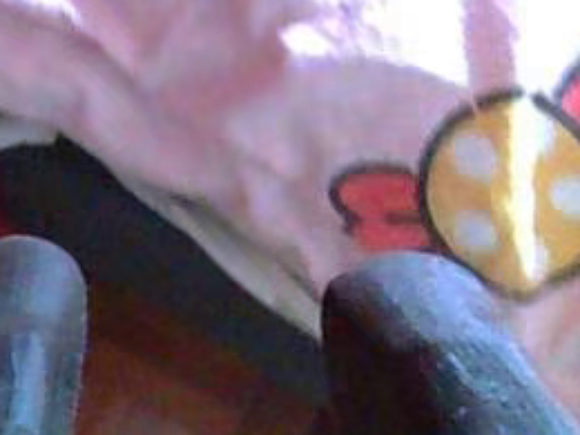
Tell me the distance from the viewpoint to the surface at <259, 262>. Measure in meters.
About 0.424 m.

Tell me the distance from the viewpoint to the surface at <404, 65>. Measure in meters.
About 0.300 m.

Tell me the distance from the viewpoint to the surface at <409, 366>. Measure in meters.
About 0.079 m.

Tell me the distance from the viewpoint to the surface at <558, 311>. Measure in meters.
About 0.325 m.

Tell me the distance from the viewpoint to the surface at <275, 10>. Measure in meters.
About 0.297 m.

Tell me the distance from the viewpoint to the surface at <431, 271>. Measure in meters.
About 0.093 m.

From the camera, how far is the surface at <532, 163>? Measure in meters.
Around 0.308 m.

